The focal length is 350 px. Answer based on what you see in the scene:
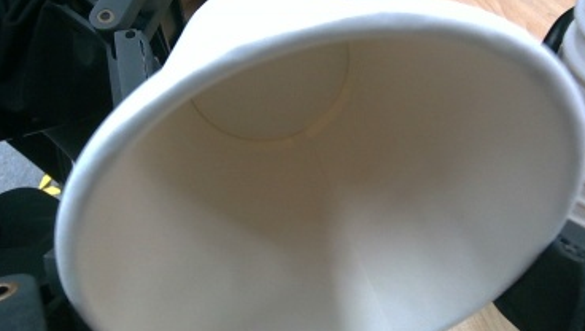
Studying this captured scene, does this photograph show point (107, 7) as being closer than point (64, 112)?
Yes

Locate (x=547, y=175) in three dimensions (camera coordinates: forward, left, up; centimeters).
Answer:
(6.0, -4.4, -0.2)

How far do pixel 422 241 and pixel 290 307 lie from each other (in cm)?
3.7

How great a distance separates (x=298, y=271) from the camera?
91 mm

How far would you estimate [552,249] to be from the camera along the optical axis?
64 millimetres

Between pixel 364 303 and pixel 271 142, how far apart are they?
0.066 m

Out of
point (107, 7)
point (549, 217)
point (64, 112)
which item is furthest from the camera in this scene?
point (64, 112)

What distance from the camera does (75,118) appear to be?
385 millimetres

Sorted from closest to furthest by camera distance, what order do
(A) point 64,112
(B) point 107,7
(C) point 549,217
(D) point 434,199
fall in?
(C) point 549,217, (D) point 434,199, (B) point 107,7, (A) point 64,112

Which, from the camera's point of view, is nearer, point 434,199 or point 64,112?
point 434,199

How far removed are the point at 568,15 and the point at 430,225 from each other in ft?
0.427

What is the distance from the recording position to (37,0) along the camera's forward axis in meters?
0.304

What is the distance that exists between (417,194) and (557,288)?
0.033 m

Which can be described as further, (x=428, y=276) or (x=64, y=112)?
(x=64, y=112)

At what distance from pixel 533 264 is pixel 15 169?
1818 mm

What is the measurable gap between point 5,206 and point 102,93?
0.508 ft

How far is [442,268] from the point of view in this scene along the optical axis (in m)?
0.082

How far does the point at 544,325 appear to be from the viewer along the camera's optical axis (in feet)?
0.225

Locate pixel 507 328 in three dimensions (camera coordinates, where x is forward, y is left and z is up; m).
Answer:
(0.187, -0.117, -0.089)

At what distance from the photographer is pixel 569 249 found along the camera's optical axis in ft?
0.201

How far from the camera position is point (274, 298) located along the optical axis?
3.38 inches

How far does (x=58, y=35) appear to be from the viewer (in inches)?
12.62

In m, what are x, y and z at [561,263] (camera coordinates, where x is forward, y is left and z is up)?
(0.062, -0.048, -0.018)
